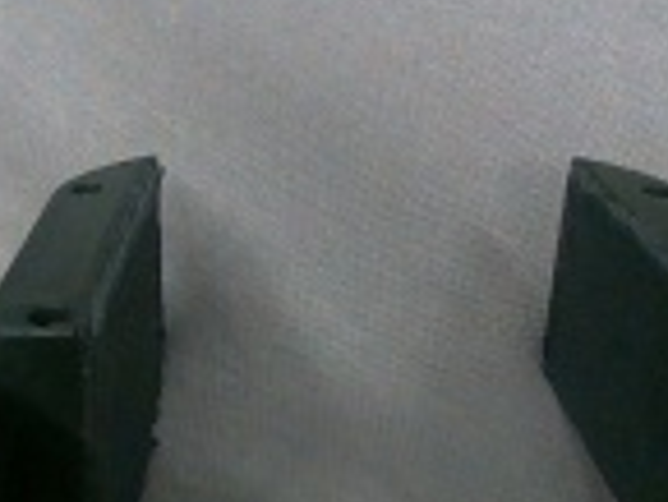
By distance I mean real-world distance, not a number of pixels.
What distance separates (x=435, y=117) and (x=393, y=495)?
1.64 inches

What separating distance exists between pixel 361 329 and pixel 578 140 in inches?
1.30

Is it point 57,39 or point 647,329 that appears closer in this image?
point 647,329

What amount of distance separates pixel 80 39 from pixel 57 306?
58mm

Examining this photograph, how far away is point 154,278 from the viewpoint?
90mm

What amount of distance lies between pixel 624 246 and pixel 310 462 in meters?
0.033

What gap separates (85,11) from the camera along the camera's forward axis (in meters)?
0.121

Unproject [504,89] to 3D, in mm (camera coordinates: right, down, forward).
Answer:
(19, -18, 114)

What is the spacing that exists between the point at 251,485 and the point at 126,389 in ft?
0.060

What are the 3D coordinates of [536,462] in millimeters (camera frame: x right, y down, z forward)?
(18, 19, 93)

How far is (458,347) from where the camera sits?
0.098 meters

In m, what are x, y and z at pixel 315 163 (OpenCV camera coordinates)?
(-0.002, -0.009, 0.107)

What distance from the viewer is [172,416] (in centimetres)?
9.3

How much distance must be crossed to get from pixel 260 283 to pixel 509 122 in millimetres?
33

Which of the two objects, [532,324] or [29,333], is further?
[532,324]

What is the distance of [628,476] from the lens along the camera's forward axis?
82 mm

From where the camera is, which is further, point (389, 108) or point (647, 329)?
point (389, 108)

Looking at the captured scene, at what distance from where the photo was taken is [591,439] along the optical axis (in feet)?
0.290

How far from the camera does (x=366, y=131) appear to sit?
110 millimetres

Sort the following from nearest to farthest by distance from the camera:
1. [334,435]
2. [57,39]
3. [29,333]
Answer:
[29,333] < [334,435] < [57,39]

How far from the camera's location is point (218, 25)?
0.120 metres

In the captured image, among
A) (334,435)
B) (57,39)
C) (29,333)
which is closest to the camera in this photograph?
(29,333)

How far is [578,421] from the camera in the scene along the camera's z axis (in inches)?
3.58
